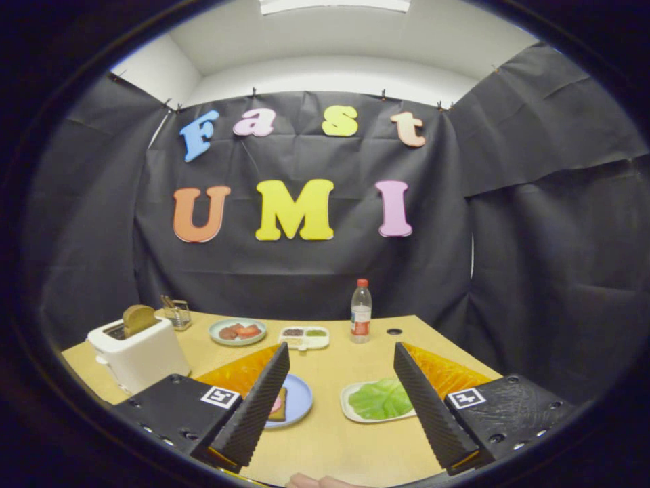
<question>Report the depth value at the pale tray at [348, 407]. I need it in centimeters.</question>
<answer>30.4 centimeters</answer>
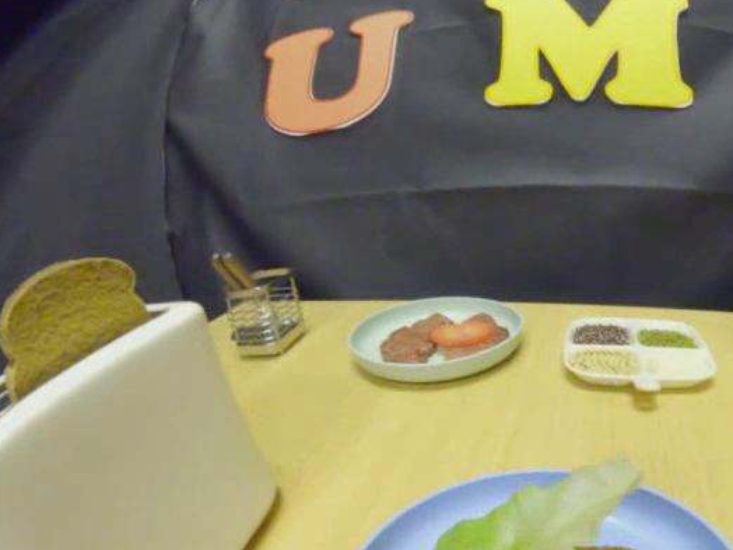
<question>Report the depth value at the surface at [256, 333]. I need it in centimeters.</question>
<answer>59.3 centimeters</answer>
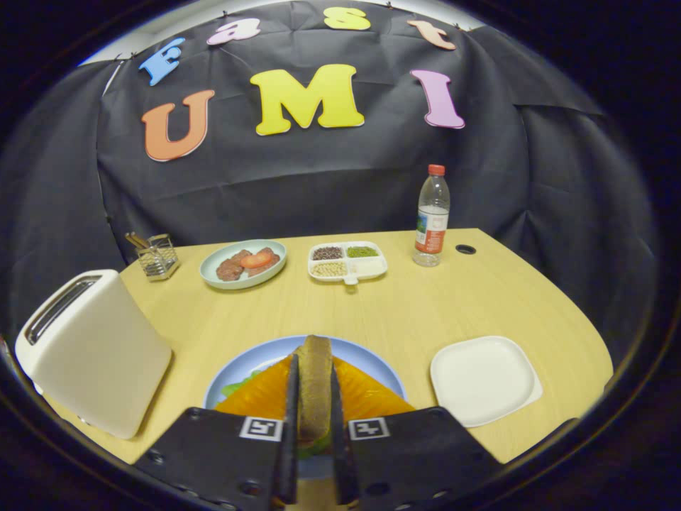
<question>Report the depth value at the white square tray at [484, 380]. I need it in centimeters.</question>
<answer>19.7 centimeters</answer>
